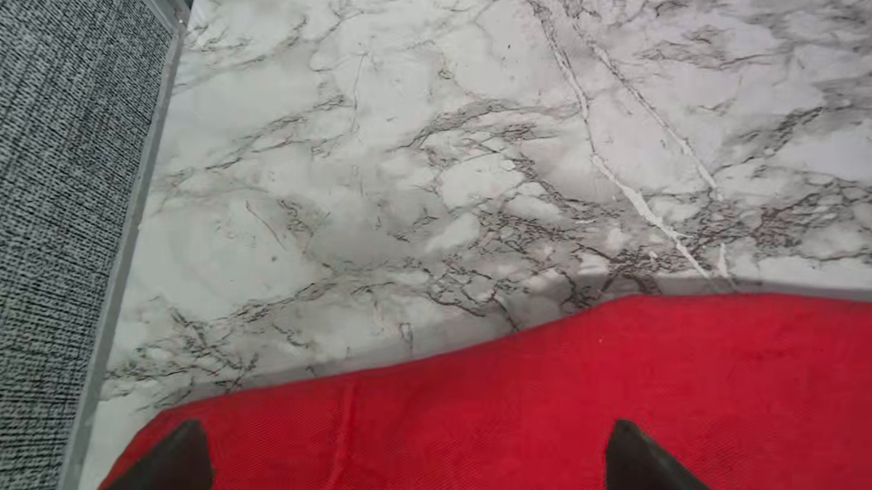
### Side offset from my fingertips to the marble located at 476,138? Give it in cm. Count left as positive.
-5.9

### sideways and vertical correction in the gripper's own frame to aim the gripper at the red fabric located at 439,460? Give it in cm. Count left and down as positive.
-2.1, 10.7

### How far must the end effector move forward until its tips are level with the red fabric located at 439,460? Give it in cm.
6.5

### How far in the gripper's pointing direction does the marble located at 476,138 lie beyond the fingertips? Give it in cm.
23.1

